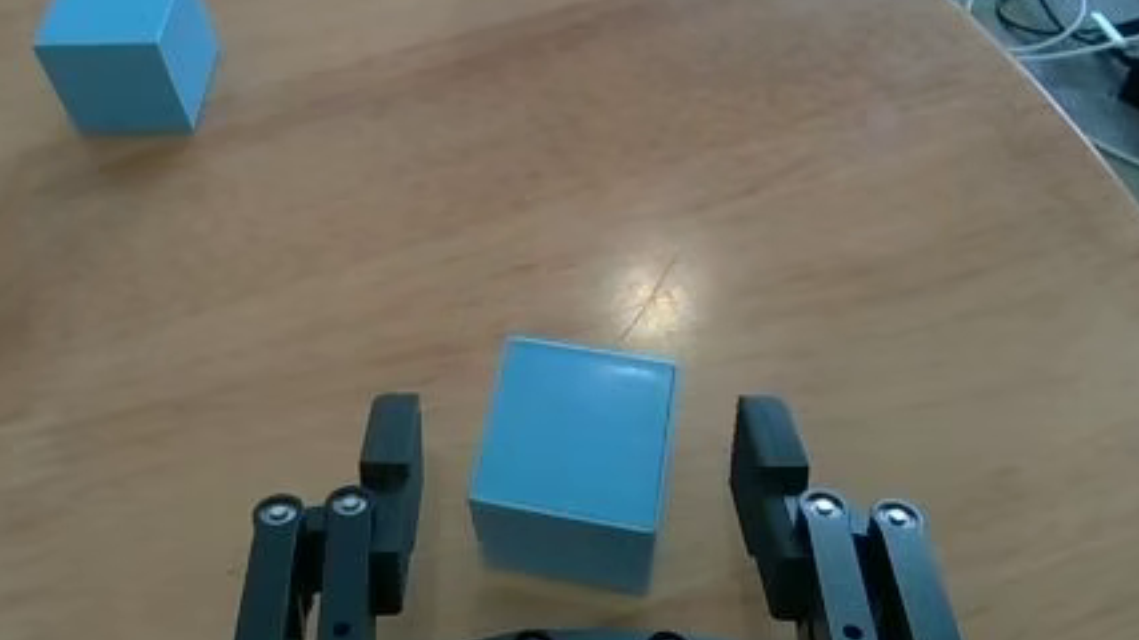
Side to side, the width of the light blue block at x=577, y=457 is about thirty millimetres.
